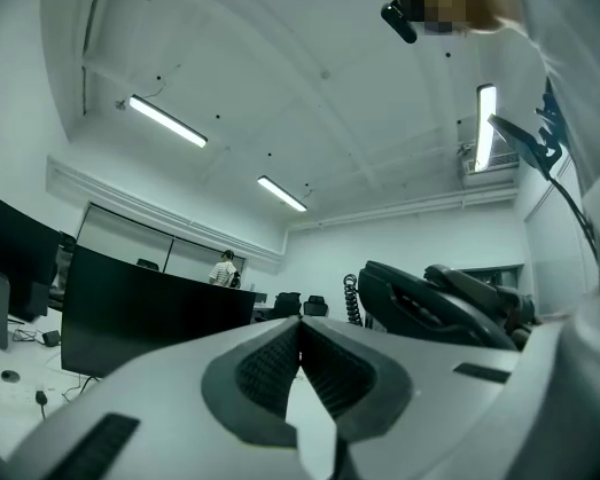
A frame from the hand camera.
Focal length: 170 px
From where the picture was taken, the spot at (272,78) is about five feet away.
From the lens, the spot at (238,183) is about twelve feet away.
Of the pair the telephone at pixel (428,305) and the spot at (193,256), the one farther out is the spot at (193,256).
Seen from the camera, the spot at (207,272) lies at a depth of eleven feet.
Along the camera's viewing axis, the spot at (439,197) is eight feet out.
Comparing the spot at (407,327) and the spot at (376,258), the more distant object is the spot at (376,258).
